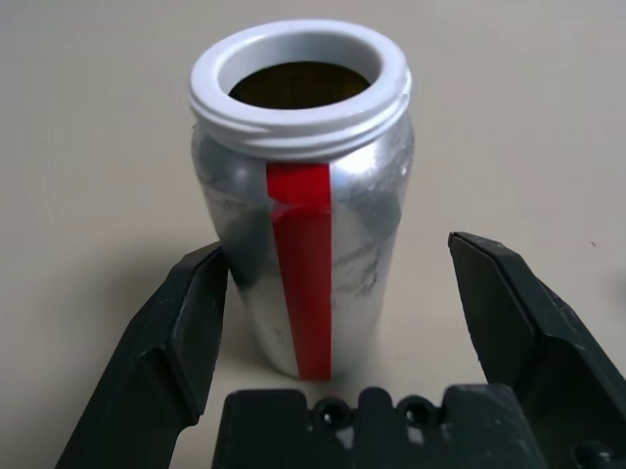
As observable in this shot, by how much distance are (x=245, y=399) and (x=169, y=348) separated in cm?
2.1

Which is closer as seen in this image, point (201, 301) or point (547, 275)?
point (201, 301)

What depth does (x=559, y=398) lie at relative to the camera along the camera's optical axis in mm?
75

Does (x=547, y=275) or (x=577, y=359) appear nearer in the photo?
(x=577, y=359)

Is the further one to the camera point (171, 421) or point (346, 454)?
point (171, 421)

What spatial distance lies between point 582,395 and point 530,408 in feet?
0.049

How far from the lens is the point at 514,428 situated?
5.8 centimetres

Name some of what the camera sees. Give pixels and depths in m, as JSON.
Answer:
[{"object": "bottle", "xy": [305, 187], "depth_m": 0.079}]

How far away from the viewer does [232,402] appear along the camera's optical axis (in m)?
0.065

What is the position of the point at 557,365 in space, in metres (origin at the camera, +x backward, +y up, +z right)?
(-0.076, -0.025, 0.048)

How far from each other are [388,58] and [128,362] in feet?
0.269

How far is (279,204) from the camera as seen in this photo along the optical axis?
0.264 ft

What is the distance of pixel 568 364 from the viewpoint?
73mm

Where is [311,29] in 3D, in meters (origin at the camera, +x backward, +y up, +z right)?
(-0.091, 0.050, -0.001)

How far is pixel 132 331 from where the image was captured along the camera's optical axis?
0.081m

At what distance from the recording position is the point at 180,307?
0.281 ft

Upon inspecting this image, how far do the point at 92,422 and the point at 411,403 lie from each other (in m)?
0.053

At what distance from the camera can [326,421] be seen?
6.2 centimetres
